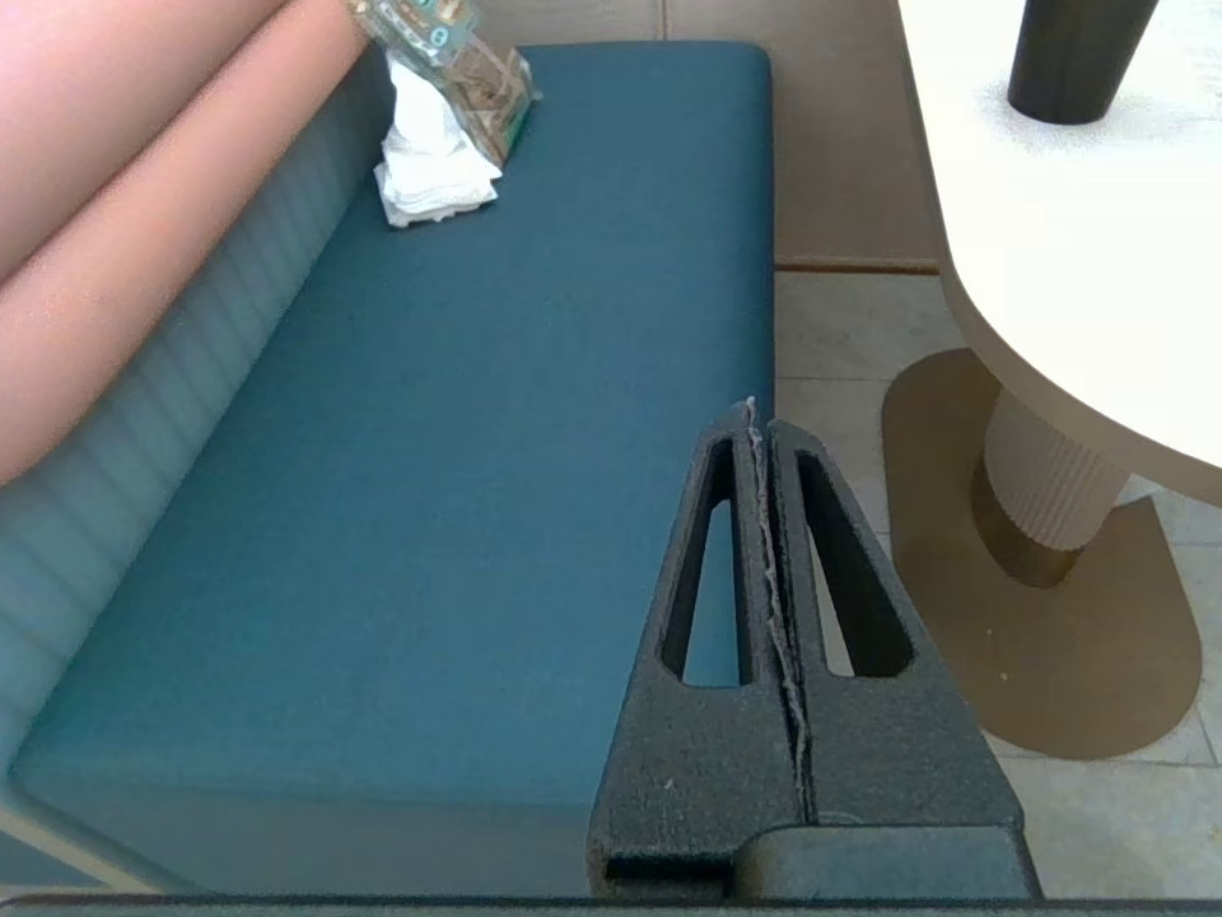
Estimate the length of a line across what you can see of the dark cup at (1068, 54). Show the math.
Actual span ≈ 6.3 cm
Opposite edges: (1017, 44), (1127, 66)
Apparent span = √((1127 − 1017)² + (66 − 44)²) = 112 px
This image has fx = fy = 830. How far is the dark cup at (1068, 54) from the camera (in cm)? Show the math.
Depth = focal length × actual span / apparent span = 830 × 6.3 / 112 = 46.7 cm
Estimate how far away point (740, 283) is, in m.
0.86
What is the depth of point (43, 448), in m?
0.54
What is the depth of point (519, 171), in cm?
101.7
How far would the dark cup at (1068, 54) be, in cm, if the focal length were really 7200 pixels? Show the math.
Depth = focal length × actual span / apparent span = 7200 × 6.3 / 112 = 405.0 cm
